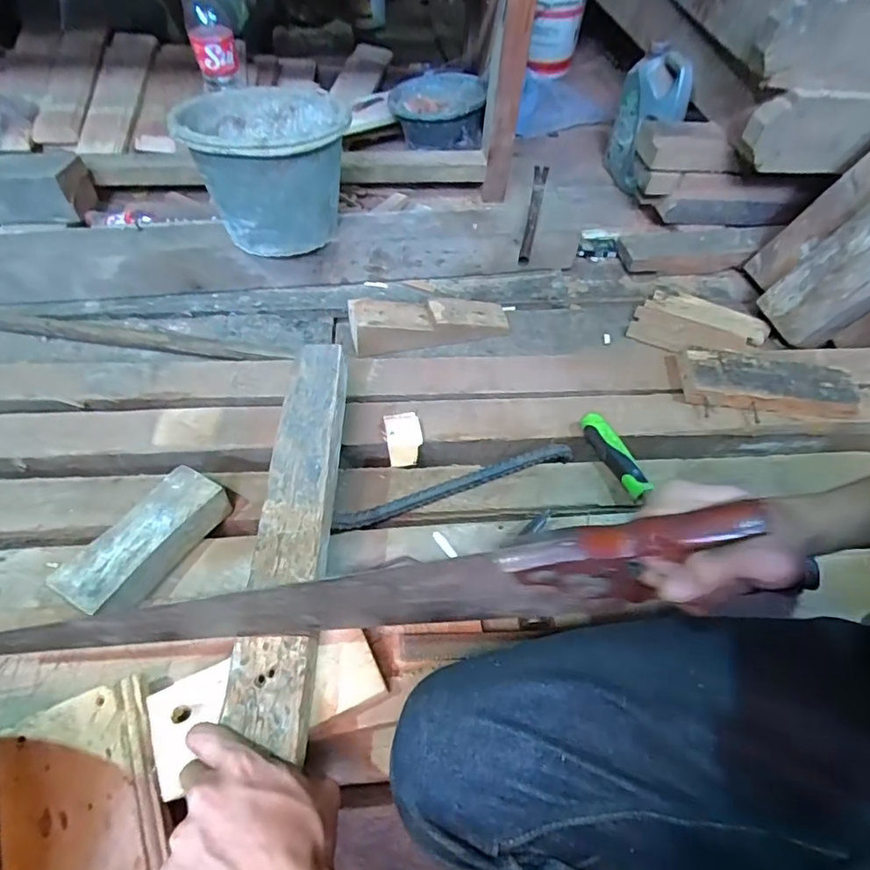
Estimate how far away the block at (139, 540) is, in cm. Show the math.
Edges: (74, 608), (218, 484)
Real span parallel to the image plane ≈ 19.4 cm
Apparent span = √((218 − 74)² + (608 − 484)²) = 190 px
Focal length ≈ 510 px
Depth = focal length × real span ÷ apparent span = 510 × 19.4 ÷ 190 = 52.1 cm
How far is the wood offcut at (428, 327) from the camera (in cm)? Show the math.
Edges: (349, 329), (509, 327)
Real span parallel to the image plane ≈ 28.5 cm
Apparent span = √((509 − 349)² + (329 − 327)²) = 160 px
Depth = focal length × real span ÷ apparent span = 510 × 28.5 ÷ 160 = 90.8 cm
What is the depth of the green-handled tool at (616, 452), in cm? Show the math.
Edges: (584, 415), (645, 497)
Real span parallel to the image plane ≈ 12.4 cm
Apparent span = √((645 − 584)² + (497 − 415)²) = 102 px
Depth = focal length × real span ÷ apparent span = 510 × 12.4 ÷ 102 = 62.0 cm
